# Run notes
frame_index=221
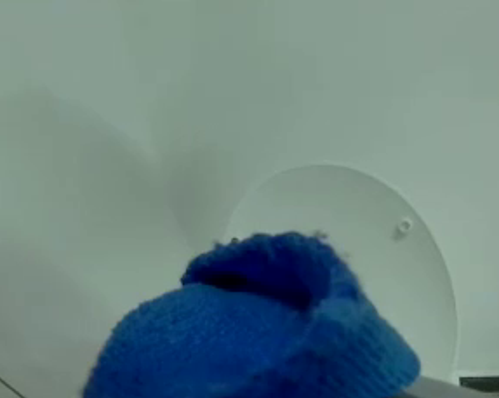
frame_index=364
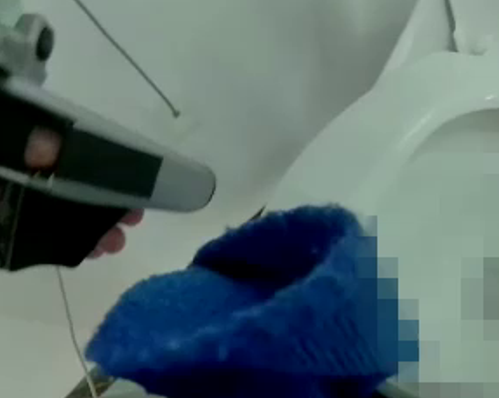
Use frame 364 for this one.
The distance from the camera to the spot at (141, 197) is 13.0 centimetres.
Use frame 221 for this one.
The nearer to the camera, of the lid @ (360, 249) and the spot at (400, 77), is the lid @ (360, 249).
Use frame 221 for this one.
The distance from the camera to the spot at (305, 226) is 34.6 centimetres.
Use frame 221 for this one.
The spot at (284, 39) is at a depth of 54.3 centimetres.
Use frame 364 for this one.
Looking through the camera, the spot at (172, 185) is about 14.2 centimetres away.
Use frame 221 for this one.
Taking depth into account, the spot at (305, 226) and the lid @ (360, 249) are 8.0 centimetres apart.
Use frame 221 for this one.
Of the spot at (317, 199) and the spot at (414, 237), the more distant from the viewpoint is the spot at (317, 199).
